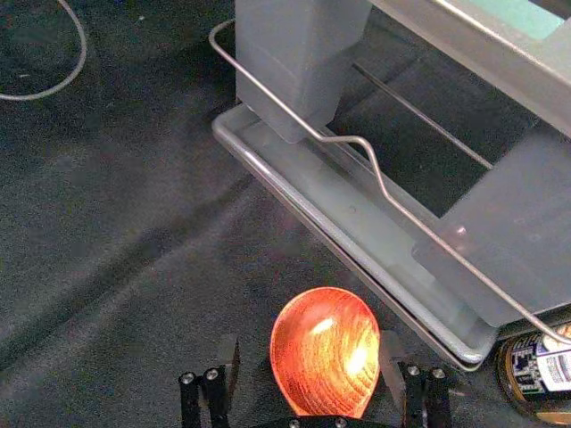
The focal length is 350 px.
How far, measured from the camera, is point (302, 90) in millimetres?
189

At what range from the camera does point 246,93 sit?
232 millimetres

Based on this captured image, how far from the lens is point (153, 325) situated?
207mm

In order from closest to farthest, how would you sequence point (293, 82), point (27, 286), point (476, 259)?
point (476, 259) → point (293, 82) → point (27, 286)

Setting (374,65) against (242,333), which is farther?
(374,65)

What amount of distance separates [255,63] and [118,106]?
13.6 cm

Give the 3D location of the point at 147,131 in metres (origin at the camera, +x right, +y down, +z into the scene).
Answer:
(-0.106, -0.064, 0.269)

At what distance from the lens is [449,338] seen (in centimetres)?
20.4

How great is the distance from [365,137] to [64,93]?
0.817 feet

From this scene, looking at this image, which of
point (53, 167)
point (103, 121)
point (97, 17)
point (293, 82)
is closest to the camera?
point (293, 82)

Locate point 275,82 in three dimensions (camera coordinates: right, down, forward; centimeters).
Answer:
(-0.6, -7.6, 20.0)

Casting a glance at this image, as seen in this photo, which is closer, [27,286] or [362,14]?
[362,14]

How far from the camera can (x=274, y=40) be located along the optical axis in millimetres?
181

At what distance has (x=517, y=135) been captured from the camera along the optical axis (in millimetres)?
329

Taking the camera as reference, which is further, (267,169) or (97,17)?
(97,17)

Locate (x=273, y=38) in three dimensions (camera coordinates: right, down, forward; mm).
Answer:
(-6, -91, 181)

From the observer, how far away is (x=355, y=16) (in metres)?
0.166

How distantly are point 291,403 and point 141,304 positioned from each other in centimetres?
10.5

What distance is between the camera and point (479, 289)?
172mm

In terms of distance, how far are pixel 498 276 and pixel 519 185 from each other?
2.06 inches

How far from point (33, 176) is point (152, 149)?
81mm

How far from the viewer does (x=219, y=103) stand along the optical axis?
0.966 ft

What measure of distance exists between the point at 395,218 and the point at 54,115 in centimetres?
26.7
